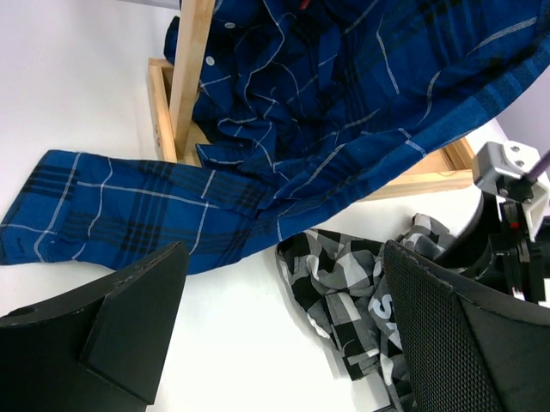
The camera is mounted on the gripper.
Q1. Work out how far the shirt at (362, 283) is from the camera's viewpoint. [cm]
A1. 43.8 centimeters

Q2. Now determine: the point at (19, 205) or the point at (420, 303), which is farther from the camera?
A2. the point at (19, 205)

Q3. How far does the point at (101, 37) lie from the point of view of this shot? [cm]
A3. 52.2 centimeters

